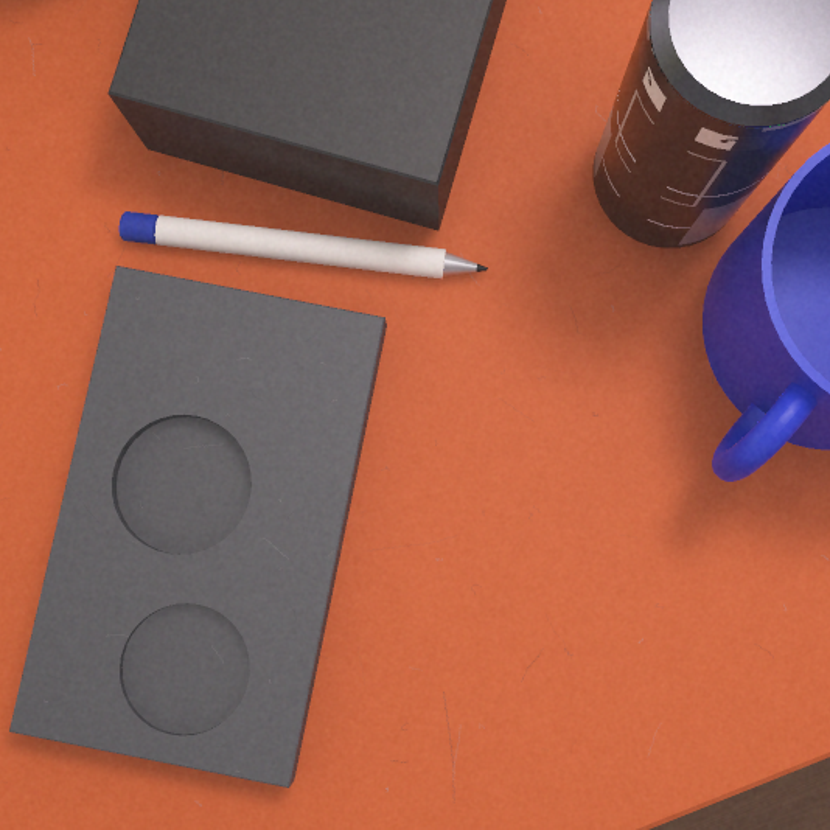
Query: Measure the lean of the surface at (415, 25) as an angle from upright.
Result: 90 deg
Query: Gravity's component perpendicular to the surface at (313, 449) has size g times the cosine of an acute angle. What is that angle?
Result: 0 deg
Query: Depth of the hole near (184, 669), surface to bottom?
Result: 0.4 cm
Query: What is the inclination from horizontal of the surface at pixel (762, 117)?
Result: 46 deg
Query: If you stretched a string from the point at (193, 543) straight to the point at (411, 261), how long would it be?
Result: 12.0 cm
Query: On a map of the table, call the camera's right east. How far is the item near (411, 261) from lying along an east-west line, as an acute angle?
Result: 7 deg
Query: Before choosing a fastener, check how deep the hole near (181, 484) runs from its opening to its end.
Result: 0.7 cm
